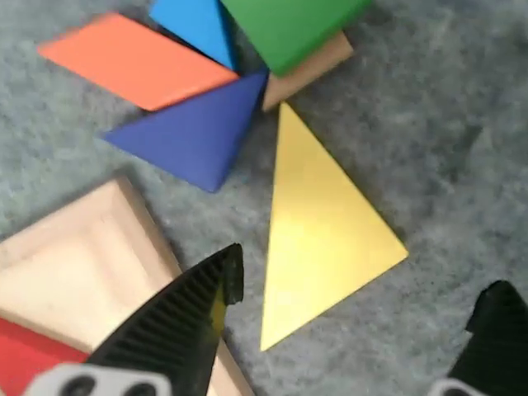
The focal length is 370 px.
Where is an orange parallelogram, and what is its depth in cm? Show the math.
Location: (136, 62)
Edge pixels: (120, 96), (154, 31)
Apparent size = sqrt((154 - 120)**2 + (96 - 31)**2) = 73 px
Actual size ~ 2.5 cm
Distance from the camera = focal length * actual size / apparent size = 370 * 2.5 / 73 = 12.7 cm
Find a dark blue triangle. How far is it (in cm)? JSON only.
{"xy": [199, 133], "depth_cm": 13.1}
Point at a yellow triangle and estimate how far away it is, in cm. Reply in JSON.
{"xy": [318, 232], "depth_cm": 13.0}
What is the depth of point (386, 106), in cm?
12.7
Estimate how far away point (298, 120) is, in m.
0.125
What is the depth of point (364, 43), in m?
0.123
